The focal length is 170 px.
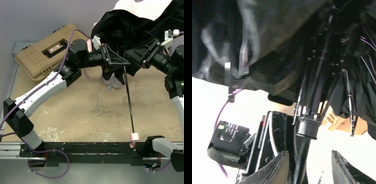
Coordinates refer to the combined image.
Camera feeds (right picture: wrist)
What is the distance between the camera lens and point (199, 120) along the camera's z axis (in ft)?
2.41

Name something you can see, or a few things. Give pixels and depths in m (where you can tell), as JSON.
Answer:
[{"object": "black runner collar", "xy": [307, 128]}, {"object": "shaft", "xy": [301, 164], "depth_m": 0.147}]

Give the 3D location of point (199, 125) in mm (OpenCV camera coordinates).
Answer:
(-339, 135, 729)

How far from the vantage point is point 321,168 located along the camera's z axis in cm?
72.2

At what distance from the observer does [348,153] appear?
66.8 centimetres

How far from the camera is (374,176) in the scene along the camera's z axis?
51.9 cm

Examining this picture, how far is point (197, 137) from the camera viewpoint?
71.4 cm

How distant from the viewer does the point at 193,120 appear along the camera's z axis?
0.73 meters

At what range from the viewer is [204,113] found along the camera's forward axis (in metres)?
0.75

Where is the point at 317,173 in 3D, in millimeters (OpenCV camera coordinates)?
(147, 357, 707)

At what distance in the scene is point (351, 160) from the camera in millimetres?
641
